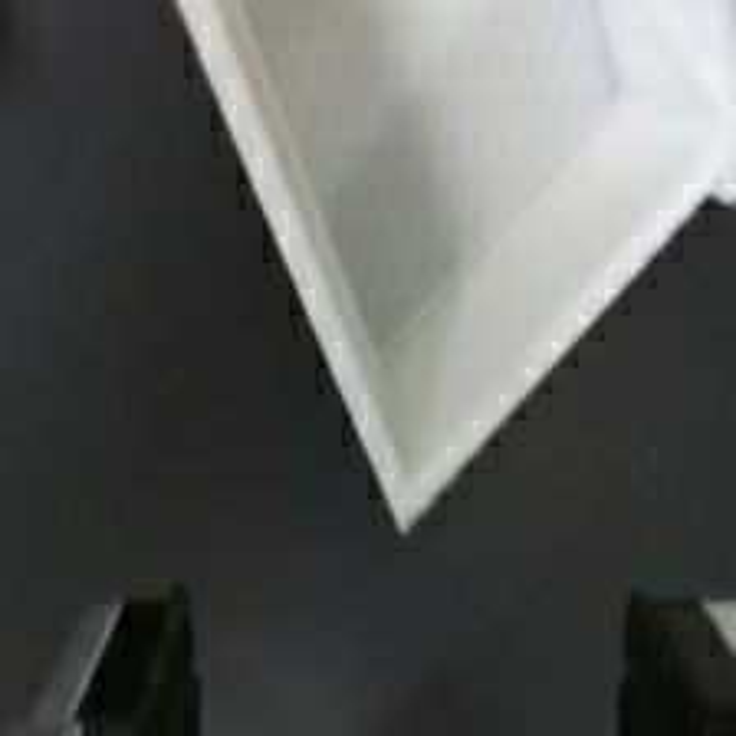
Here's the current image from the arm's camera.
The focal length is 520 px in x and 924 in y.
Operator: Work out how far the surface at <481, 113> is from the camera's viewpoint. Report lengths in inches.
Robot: 5.4 in
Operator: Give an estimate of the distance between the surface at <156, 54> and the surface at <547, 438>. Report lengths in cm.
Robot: 12.5 cm
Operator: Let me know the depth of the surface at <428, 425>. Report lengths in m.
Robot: 0.119 m
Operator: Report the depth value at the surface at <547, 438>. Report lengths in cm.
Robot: 16.1 cm
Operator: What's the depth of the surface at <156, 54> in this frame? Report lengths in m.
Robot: 0.126 m
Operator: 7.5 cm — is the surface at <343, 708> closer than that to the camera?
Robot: no
